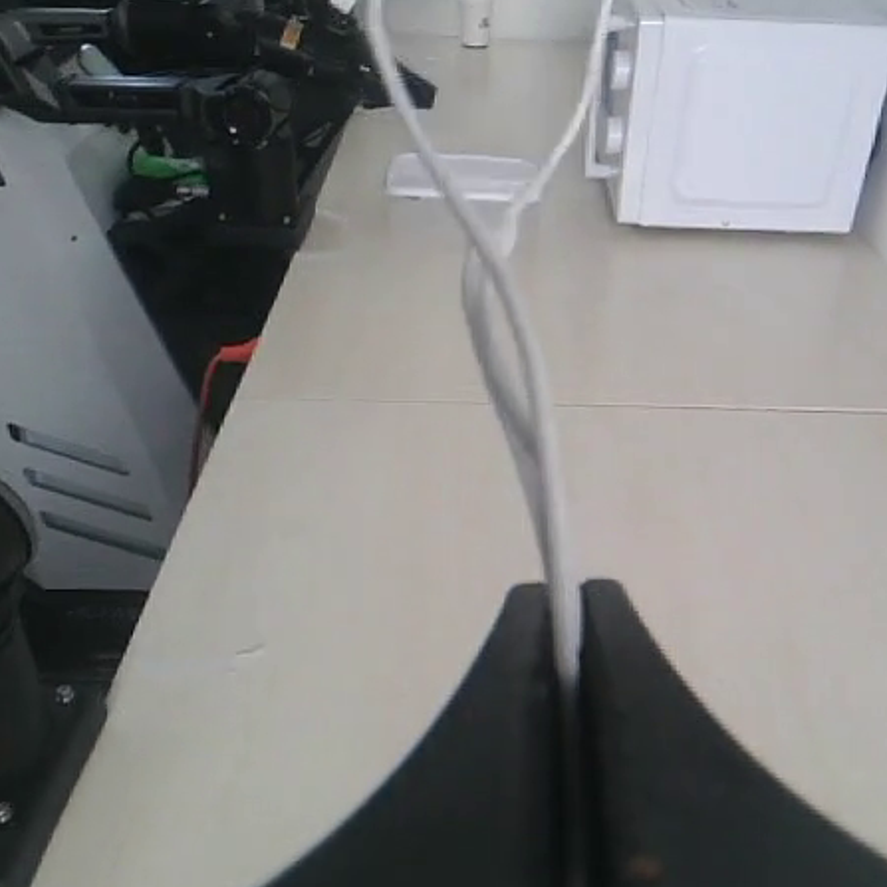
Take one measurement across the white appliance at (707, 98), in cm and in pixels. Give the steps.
Real size ≈ 33.9 cm
Opposite edges: (602, 89), (881, 115)
Size in the image = √((881 - 602)² + (115 - 89)²) = 280 px
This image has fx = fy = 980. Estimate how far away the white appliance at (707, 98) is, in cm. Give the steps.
Depth = focal length × real size / size in the image = 980 × 33.9 / 280 = 118.7 cm
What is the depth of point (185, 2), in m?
1.046
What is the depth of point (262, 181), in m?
1.108
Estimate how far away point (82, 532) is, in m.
1.451
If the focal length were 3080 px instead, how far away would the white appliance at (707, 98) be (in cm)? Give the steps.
Depth = focal length × real size / size in the image = 3080 × 33.9 / 280 = 372.9 cm
